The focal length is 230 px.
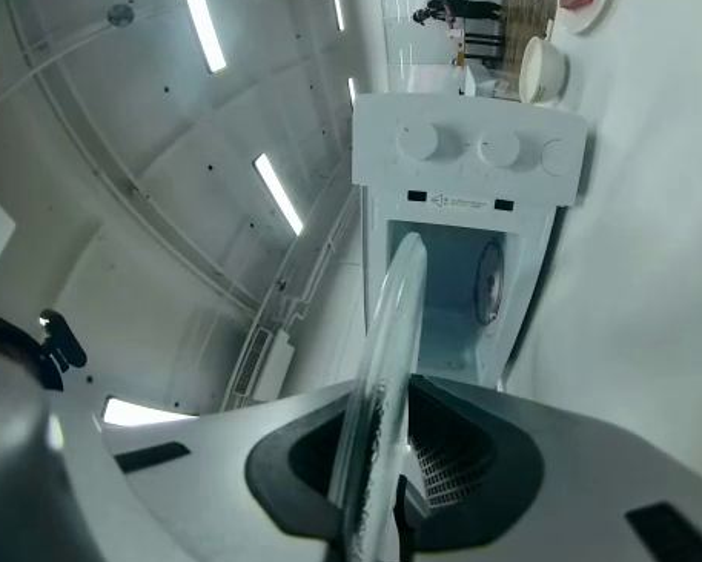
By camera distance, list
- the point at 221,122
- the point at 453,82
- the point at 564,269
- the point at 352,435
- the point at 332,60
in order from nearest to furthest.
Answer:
the point at 352,435, the point at 564,269, the point at 221,122, the point at 453,82, the point at 332,60

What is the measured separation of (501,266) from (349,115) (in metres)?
5.707

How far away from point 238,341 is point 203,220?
1.647 meters

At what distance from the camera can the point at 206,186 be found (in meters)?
2.539

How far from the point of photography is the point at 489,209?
223 millimetres

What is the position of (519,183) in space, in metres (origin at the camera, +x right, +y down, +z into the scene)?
(0.158, -0.094, 0.173)

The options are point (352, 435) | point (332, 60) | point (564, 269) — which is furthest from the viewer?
point (332, 60)

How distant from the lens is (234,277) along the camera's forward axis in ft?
10.477

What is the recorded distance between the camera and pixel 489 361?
31.5 centimetres

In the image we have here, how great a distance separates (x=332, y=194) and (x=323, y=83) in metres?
2.322

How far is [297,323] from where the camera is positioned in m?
3.811

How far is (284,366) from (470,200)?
11.768ft

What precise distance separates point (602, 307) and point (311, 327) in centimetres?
375.5

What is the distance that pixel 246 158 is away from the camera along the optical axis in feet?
9.694

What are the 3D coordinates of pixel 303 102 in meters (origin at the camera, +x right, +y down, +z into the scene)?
(-0.977, -3.144, 3.546)

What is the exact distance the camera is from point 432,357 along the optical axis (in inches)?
17.17

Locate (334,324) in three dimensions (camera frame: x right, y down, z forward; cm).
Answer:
(-27.0, 68.0, 364.1)

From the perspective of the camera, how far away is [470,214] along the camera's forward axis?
0.233 m

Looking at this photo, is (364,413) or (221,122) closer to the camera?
(364,413)

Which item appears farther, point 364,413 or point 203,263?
point 203,263

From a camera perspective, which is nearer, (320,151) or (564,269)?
(564,269)

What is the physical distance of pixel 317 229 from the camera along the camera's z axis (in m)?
4.213

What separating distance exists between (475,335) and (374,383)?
1.471 feet
